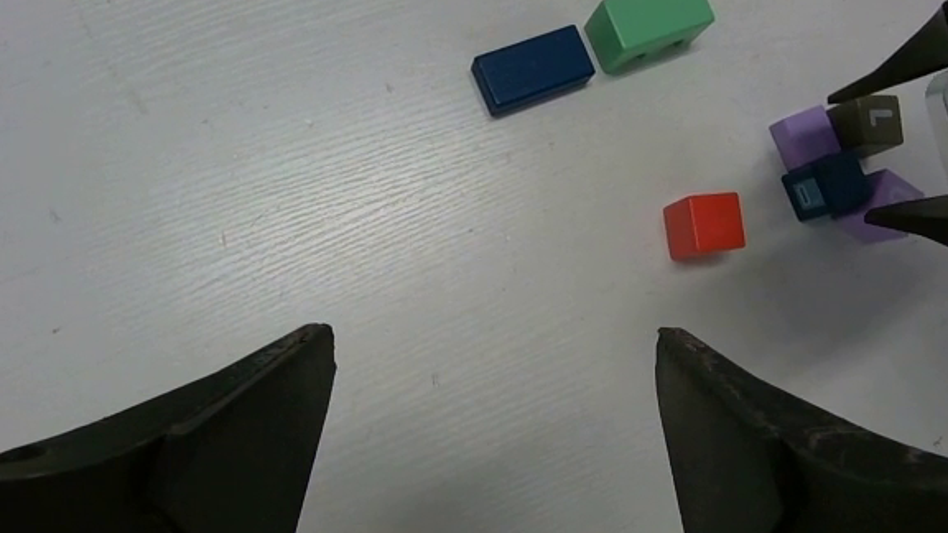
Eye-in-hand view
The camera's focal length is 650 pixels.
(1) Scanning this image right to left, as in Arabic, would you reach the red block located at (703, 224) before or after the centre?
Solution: Before
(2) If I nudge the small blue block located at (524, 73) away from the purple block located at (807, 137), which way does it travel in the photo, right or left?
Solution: Left
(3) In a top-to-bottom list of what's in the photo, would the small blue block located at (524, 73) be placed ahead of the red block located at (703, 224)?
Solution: Yes
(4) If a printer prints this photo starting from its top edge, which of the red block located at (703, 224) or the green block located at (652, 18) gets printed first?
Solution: The green block
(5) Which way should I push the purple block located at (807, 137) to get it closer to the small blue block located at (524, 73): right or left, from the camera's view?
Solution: Left
